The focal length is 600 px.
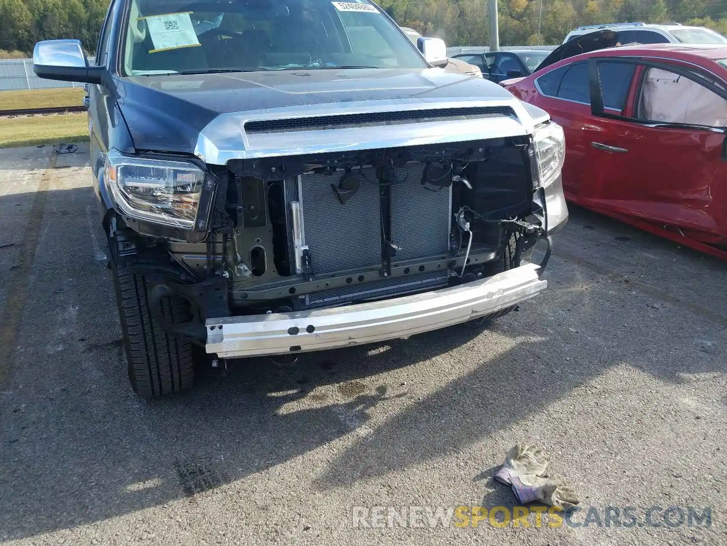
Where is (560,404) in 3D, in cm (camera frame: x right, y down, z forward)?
(97, 64, 294)

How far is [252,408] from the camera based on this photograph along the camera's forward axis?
2932 mm

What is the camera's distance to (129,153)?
2417mm

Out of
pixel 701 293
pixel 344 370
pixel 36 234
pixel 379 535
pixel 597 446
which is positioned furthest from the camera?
pixel 36 234

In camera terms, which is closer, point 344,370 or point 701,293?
point 344,370

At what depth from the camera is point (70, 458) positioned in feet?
8.42

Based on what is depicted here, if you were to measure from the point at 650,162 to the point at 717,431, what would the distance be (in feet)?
9.37

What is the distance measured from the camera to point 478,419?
9.28ft

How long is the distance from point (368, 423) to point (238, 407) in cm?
65

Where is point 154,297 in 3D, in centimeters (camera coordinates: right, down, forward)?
(-85, 10, 244)

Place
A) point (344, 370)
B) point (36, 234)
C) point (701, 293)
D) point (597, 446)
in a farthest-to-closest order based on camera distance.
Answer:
point (36, 234) → point (701, 293) → point (344, 370) → point (597, 446)

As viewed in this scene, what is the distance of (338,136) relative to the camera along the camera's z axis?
241 cm

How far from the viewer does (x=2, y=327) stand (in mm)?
3779

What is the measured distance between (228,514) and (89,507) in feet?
1.80

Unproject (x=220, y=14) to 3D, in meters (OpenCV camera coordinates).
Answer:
(-0.87, -1.57, 3.64)

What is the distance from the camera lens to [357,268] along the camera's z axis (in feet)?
9.40

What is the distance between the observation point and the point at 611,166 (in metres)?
5.27

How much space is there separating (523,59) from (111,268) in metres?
10.9

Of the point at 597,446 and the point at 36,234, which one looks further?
the point at 36,234

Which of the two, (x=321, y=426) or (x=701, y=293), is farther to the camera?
(x=701, y=293)

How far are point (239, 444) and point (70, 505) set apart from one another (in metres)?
0.69

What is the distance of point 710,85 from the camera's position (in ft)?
14.9

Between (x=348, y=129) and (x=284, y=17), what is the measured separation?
5.68 ft
